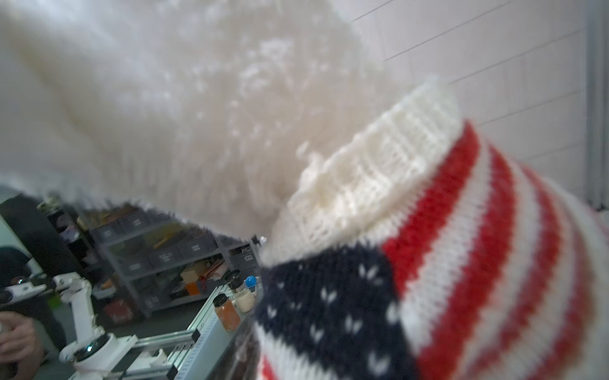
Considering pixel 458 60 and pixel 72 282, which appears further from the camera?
pixel 72 282

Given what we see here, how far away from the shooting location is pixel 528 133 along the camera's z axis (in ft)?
1.96

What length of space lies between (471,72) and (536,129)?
233 mm

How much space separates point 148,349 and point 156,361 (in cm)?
11.2

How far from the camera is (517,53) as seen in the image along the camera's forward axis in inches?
21.77

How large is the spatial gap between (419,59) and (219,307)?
895 mm

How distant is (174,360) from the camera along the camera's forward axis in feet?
2.14

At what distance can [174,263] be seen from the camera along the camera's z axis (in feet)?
7.65

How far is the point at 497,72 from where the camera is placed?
0.57 metres

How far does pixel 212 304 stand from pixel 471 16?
46.27 inches

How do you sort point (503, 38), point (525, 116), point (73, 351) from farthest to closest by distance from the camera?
1. point (73, 351)
2. point (525, 116)
3. point (503, 38)

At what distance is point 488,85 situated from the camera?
22.97 inches

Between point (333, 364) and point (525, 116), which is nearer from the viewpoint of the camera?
point (333, 364)

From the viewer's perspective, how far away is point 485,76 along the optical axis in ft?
1.90

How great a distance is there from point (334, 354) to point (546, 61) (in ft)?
2.90

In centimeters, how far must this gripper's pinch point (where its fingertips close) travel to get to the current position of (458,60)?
78.2

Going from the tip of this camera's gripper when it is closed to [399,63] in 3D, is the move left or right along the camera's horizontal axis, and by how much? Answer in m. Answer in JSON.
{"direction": "right", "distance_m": 0.302}

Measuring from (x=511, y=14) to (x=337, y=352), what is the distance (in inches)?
33.88

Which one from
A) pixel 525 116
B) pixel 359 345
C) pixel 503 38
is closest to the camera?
pixel 359 345

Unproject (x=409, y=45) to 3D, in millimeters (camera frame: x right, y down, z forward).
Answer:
(321, -414, 590)

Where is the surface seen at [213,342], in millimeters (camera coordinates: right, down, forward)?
(-247, 399, 662)

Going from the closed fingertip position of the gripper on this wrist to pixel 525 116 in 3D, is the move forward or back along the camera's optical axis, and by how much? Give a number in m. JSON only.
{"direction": "forward", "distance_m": 0.493}

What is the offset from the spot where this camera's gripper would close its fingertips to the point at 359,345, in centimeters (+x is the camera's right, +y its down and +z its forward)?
(1.8, -1.7, -4.0)

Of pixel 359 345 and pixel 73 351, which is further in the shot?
pixel 73 351

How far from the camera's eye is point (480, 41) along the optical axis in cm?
56.0

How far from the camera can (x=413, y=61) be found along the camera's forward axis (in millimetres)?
600

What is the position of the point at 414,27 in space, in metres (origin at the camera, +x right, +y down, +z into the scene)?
(0.328, -0.448, 0.577)
